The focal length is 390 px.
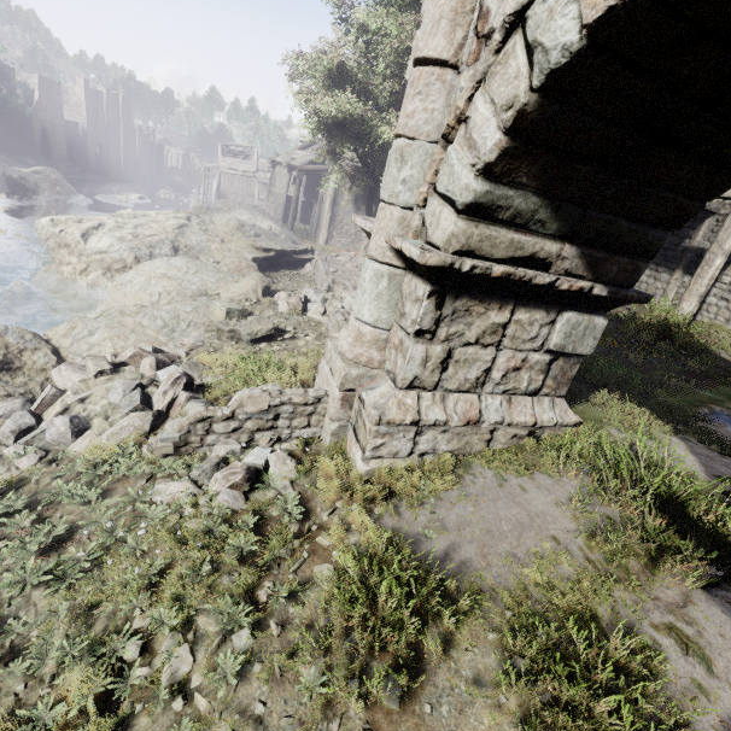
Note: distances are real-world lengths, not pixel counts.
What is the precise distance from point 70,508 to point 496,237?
5239 mm

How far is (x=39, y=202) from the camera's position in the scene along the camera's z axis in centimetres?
2855

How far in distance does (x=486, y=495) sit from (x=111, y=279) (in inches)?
568

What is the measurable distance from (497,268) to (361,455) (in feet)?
8.15

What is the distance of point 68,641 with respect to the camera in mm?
2968

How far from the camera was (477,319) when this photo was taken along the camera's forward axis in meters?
4.18

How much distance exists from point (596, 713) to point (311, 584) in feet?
6.98

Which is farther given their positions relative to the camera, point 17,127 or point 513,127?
point 17,127

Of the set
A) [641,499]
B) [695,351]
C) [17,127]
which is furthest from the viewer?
[17,127]

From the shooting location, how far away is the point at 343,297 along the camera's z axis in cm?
1106

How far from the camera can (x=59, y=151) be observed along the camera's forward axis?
177 ft

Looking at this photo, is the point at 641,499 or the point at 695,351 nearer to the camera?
the point at 641,499

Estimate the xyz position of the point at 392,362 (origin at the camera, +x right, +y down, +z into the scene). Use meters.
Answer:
(0.32, -0.04, 4.49)

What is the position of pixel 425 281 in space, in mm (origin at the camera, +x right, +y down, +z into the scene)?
(605, -851, 3890)

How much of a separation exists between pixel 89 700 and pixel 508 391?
4.66 m

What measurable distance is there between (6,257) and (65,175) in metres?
48.0

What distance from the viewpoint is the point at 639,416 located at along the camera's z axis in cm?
536

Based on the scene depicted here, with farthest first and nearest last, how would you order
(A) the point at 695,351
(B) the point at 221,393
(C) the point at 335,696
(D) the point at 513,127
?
(A) the point at 695,351 > (B) the point at 221,393 > (D) the point at 513,127 > (C) the point at 335,696

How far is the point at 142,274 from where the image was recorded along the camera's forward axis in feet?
41.6

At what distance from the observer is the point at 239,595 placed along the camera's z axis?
3.21m

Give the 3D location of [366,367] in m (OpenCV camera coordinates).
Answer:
(0.01, 0.02, 4.69)

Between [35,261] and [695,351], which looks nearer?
[695,351]

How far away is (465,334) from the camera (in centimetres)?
423
